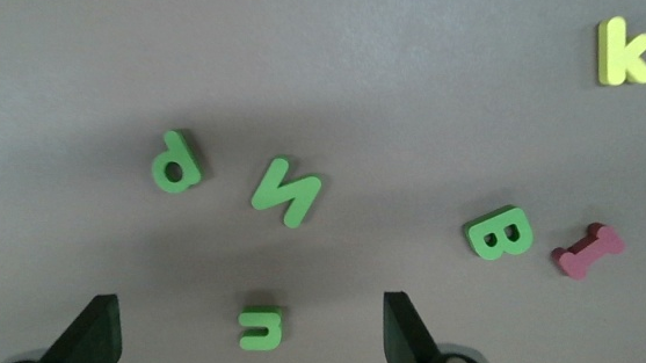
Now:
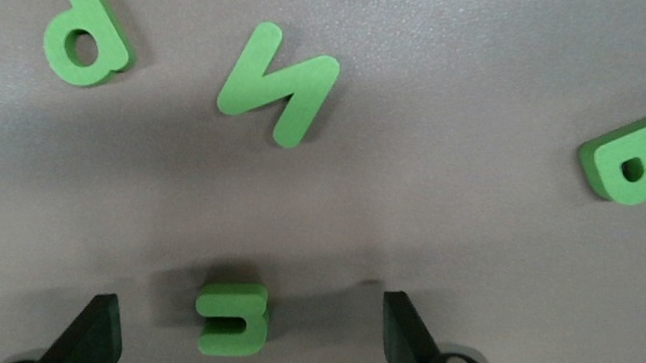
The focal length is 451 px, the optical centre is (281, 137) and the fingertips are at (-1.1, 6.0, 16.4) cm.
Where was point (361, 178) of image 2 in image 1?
[336, 244]
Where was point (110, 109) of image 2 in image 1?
[189, 206]
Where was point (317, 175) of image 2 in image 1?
[310, 242]
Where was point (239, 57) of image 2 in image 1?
[263, 177]
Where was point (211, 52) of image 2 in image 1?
[248, 173]
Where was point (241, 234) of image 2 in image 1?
[265, 277]
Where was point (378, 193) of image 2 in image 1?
[346, 252]
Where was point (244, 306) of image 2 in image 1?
[267, 320]
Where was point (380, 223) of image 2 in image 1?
[348, 270]
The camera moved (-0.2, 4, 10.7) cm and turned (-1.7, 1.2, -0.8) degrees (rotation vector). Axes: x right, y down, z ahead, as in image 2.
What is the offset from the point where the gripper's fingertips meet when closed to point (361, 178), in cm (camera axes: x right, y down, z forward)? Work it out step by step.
Same point in image 1: (336, 244)
Lens distortion: small
Corrected for the turn = (336, 244) rotated by (1.7, -1.2, 0.8) degrees = (325, 230)
Parallax in y = 230 - 178 = 52 px
Pixels from centre = 230 - 137 = 93 px
Depth = (focal length · move down - pixels from centre · move ahead) / parallax = (451 · 4 - 93 · 10.7) / 52 = (1804 - 995.1) / 52 = 808.9 / 52 = 15.6 cm
Right of the camera = (x - centre x) · depth / focal length = (361 - 281) · 15.6 / 451 = 2.8 cm
Down from the camera = (y - centre y) · depth / focal length = (178 - 137) · 15.6 / 451 = 1.4 cm
From the fingertips = (right, down, depth) - fingertips = (2.8, 1.4, 15.6) - (-1.1, 6.0, 16.4) = (3.9, -4.6, -0.8) cm
Between the fingers? no
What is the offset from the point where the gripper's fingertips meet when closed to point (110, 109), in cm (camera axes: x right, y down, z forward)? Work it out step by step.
Same point in image 1: (189, 206)
Lens distortion: small
Corrected for the turn = (189, 206) rotated by (1.7, -1.2, 0.8) degrees = (179, 191)
Parallax in y = 191 - 109 = 82 px
Pixels from centre = 191 - 137 = 54 px
Depth = (focal length · move down - pixels from centre · move ahead) / parallax = (451 · 4 - 54 · 10.7) / 82 = (1804 - 577.8) / 82 = 1226.2 / 82 = 15.0 cm
Right of the camera = (x - centre x) · depth / focal length = (110 - 281) · 15.0 / 451 = -5.7 cm
Down from the camera = (y - centre y) · depth / focal length = (109 - 137) · 15.0 / 451 = -0.9 cm
From the fingertips = (right, down, depth) - fingertips = (-5.7, -0.9, 15.0) - (-1.1, 6.0, 16.4) = (-4.6, -6.9, -1.4) cm
Between the fingers? no
